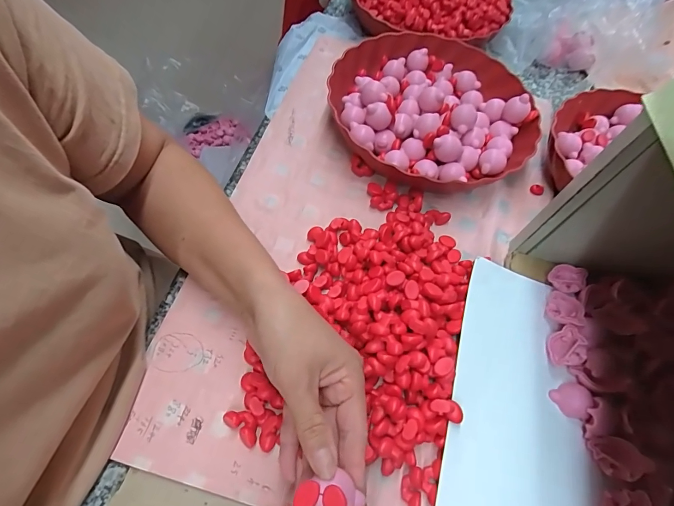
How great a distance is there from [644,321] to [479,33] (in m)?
0.407

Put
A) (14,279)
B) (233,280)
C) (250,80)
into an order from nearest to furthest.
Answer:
(14,279) < (233,280) < (250,80)

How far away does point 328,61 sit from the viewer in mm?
505

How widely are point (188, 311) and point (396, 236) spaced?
0.206 meters

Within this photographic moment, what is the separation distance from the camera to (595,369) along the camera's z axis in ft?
0.982

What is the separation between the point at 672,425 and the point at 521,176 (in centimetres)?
27.6

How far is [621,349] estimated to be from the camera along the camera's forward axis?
30.7cm

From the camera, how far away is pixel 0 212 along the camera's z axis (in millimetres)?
173

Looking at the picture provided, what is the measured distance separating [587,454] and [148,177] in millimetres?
425

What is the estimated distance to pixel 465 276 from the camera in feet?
1.165

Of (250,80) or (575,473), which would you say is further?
(250,80)

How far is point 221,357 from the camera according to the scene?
1.008 feet

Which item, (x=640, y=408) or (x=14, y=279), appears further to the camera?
(x=640, y=408)

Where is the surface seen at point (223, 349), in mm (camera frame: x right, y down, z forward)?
(-97, 82, 311)

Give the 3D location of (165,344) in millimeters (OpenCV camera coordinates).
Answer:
(-144, 77, 307)

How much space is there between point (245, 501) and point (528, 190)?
1.379 feet

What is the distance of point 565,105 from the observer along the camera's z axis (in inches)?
17.15

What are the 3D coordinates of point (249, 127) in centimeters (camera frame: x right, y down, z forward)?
(-28.2, -40.6, 117.8)

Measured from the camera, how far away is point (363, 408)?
0.791 ft

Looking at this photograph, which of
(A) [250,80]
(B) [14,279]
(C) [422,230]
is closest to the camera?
(B) [14,279]

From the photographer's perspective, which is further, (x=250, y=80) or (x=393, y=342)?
(x=250, y=80)

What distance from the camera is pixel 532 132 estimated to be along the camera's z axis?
0.422m

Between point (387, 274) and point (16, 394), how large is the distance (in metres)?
0.257
